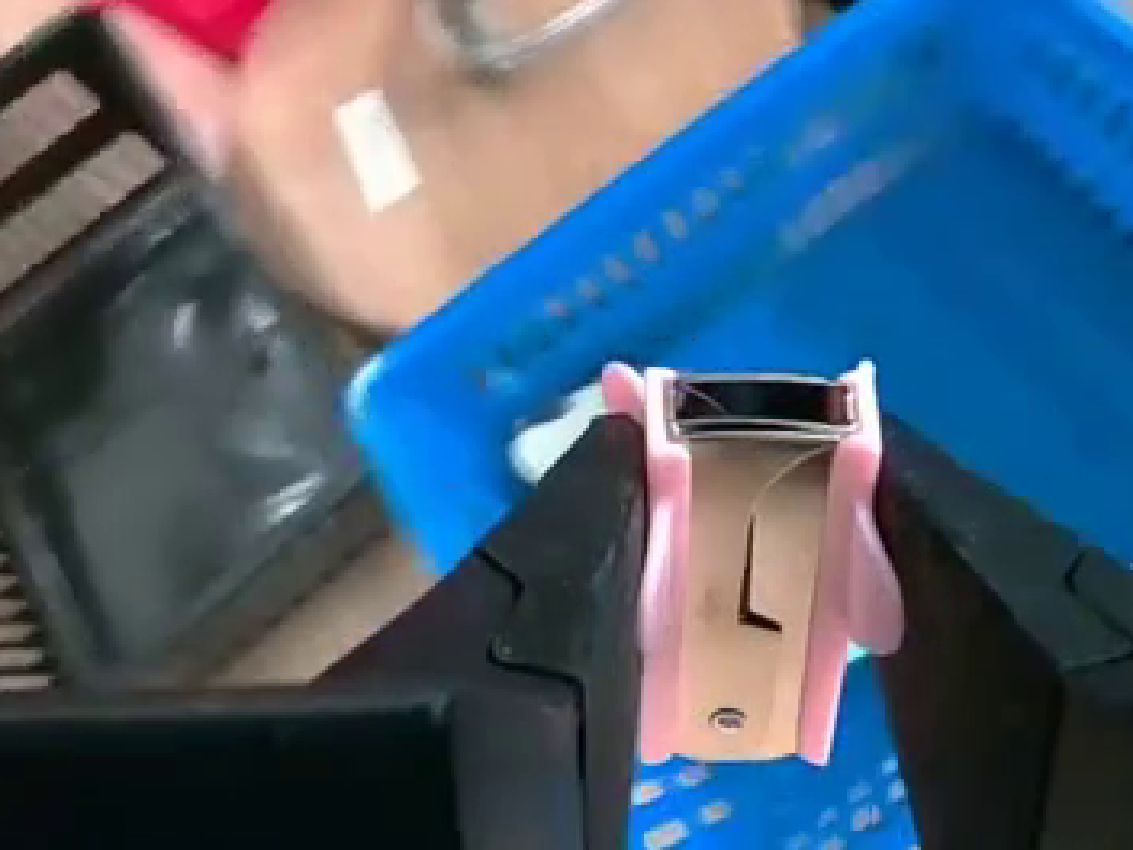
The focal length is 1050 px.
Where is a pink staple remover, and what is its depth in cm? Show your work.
Pixel: (764, 568)
Endpoints: (741, 375), (778, 753)
Span in the image = sqrt((778 - 741)^2 + (753 - 375)^2) = 380 px
Actual span ≈ 3.8 cm
Depth = focal length * actual span / span in the image = 1050 * 3.8 / 380 = 10.5 cm
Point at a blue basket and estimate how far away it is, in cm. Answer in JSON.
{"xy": [980, 207], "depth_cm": 22.5}
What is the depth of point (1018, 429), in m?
0.21
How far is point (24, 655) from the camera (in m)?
0.23
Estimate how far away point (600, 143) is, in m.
0.22
